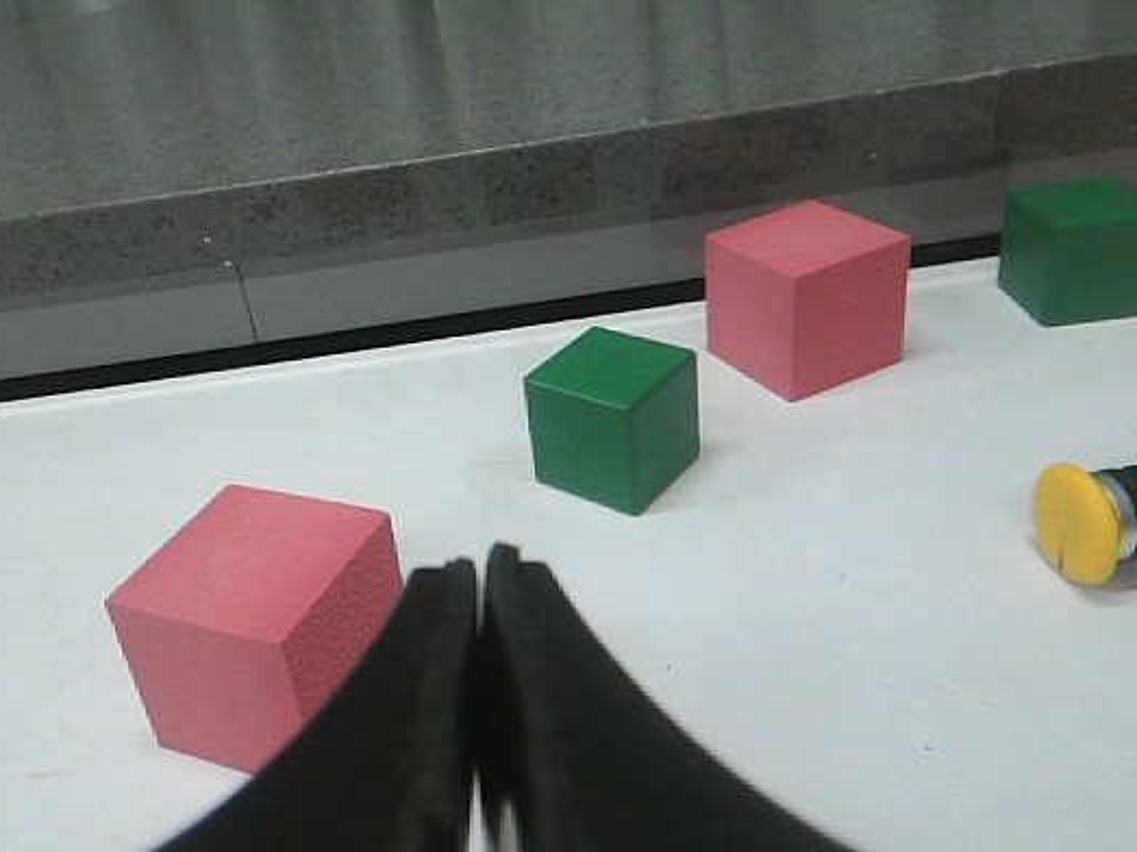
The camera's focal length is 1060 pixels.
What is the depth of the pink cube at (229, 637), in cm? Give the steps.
Physical size ~ 8.9 cm
Opposite edges: (150, 717), (360, 506)
Size in pixels = sqrt((360 - 150)**2 + (717 - 506)**2) = 298 px
Distance from the camera = focal length * physical size / size in pixels = 1060 * 8.9 / 298 = 31.7 cm
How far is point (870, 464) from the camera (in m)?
0.411
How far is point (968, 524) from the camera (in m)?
0.374
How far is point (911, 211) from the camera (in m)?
0.531
